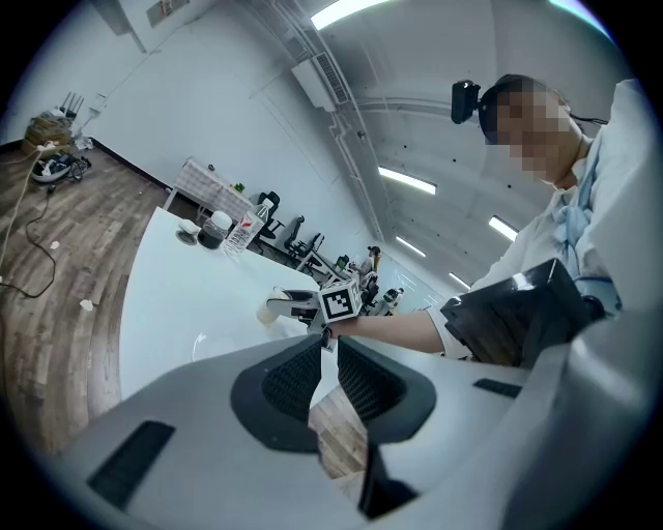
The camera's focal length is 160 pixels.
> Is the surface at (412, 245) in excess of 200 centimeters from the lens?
yep
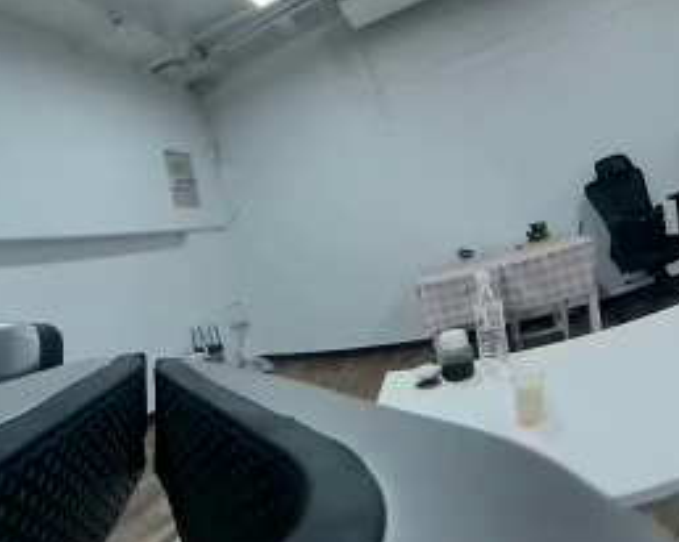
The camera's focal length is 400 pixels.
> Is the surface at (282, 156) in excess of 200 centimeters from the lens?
yep
